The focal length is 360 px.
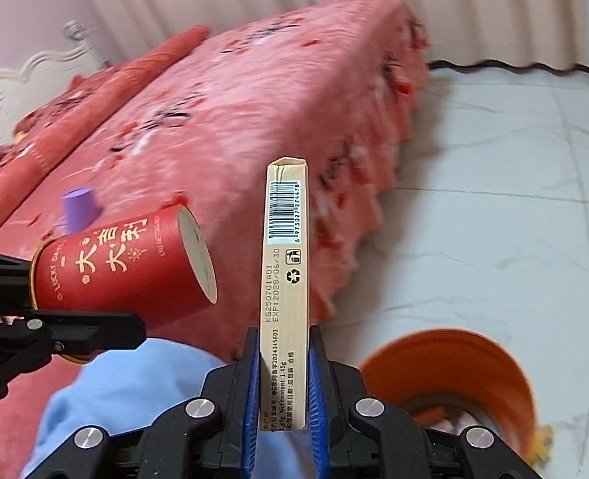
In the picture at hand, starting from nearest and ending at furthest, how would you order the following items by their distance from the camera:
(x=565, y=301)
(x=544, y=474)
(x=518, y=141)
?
(x=544, y=474) → (x=565, y=301) → (x=518, y=141)

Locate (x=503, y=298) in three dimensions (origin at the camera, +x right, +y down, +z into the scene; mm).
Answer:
(482, 132, 724)

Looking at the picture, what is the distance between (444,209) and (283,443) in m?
0.806

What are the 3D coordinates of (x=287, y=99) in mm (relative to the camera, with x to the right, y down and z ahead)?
(-11, -255, 626)

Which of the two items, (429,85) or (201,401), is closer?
(201,401)

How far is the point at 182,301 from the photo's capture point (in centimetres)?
15.9

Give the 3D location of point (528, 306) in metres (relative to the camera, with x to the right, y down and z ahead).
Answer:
(0.532, 0.146, 0.684)

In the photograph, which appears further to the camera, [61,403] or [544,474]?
[544,474]

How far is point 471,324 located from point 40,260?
791mm

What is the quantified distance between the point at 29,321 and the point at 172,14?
7.825ft

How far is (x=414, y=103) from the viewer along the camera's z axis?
3.631ft

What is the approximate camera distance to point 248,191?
51.9cm

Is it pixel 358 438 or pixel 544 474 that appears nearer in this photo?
pixel 358 438

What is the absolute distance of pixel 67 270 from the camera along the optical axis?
5.87 inches

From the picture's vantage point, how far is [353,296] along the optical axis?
2.925 feet

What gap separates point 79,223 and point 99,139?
66.7cm

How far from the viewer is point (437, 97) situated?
1.423 meters

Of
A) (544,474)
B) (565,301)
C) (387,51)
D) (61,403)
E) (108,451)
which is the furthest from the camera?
(387,51)

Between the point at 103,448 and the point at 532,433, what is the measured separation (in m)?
0.360

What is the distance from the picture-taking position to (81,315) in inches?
5.32

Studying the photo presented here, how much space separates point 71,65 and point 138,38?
53.0 centimetres

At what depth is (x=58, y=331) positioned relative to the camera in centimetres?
12.6

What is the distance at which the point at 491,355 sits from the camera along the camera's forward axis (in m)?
0.348
